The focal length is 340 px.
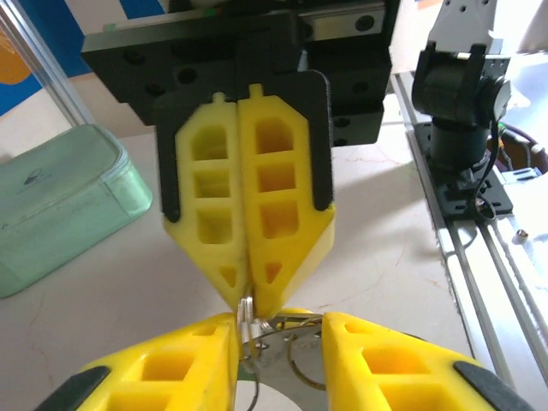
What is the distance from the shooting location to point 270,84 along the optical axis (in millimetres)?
94

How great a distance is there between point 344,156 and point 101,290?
1.229 feet

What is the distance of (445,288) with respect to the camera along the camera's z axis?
0.310m

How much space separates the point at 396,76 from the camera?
655 millimetres

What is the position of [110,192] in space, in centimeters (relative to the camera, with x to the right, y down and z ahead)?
(-22.7, -1.8, 46.6)

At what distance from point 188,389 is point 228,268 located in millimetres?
39

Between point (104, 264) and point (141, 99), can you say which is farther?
point (104, 264)

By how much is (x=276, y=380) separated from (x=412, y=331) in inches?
8.79

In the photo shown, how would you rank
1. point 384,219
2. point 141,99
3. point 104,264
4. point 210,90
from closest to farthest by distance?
point 210,90
point 141,99
point 384,219
point 104,264

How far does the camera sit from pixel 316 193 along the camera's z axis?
91mm

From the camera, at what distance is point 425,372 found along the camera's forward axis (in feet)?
0.208

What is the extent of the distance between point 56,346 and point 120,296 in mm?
80

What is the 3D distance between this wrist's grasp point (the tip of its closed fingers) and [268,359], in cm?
1.5

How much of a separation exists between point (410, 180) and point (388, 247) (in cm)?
11.5

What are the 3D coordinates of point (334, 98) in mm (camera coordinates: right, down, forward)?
(23, -41, 130)

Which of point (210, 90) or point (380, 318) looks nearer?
point (210, 90)

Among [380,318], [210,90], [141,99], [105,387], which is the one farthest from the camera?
[380,318]

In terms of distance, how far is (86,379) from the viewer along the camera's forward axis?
62 millimetres

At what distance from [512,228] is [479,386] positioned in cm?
35.2

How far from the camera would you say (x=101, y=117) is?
83.2 centimetres

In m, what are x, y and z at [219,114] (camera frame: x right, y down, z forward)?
(-0.016, -0.026, 0.096)

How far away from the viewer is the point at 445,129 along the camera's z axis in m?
0.378

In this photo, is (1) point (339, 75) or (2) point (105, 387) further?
(1) point (339, 75)

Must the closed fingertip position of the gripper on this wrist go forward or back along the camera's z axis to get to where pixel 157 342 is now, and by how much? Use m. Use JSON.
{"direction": "back", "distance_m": 0.018}

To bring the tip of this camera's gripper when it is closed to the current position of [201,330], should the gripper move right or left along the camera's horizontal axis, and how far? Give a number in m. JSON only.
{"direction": "left", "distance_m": 0.019}

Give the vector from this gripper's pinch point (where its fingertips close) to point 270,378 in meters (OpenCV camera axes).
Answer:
(-0.003, 0.020, 0.013)

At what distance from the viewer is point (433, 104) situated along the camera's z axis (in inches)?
13.93
